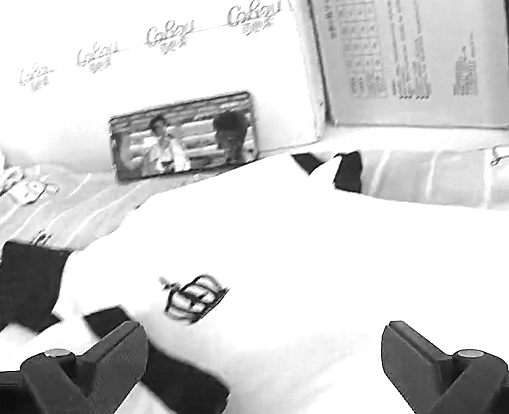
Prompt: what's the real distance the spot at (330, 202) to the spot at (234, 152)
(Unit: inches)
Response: About 7.8in.

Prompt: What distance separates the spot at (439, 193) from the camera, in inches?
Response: About 13.3in.

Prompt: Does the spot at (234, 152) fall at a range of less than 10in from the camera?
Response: No.

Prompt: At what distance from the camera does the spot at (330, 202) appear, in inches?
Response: About 11.6in.

